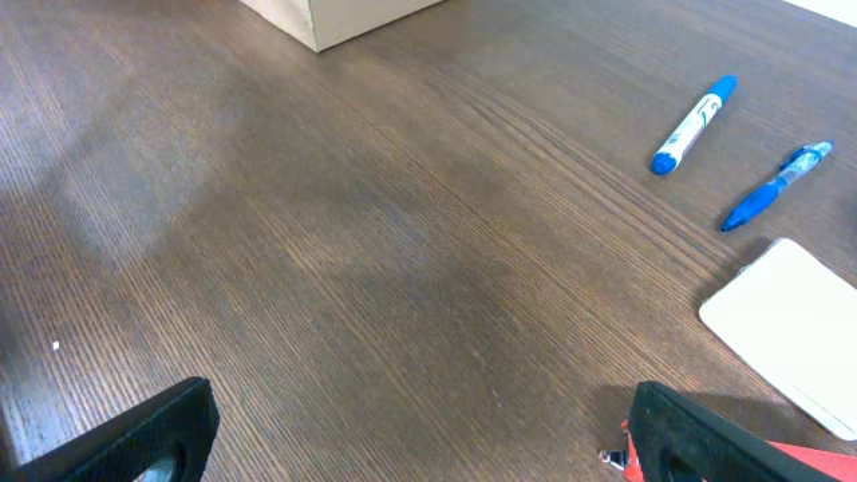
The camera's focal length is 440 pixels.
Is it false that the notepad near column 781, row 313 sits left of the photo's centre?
yes

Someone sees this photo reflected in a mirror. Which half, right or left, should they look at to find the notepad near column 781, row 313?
left

